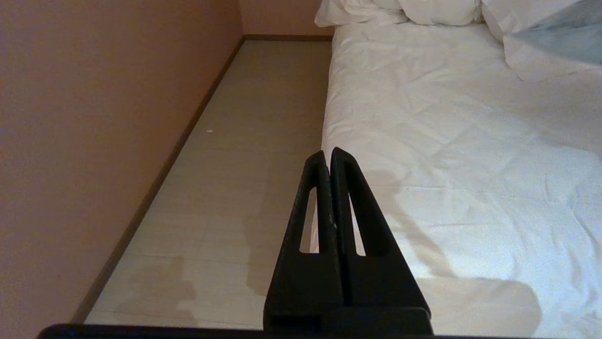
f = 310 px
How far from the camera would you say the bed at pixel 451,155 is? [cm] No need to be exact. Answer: The camera is 57 centimeters from the bed at pixel 451,155.
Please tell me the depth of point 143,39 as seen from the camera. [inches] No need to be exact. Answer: Roughly 45 inches.
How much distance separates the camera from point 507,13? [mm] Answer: It's about 878 millimeters away.
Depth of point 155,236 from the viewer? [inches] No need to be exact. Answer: Maybe 46 inches.
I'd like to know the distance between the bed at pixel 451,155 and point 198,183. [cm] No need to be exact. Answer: Straight line: 106 centimeters.
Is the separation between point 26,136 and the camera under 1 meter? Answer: yep
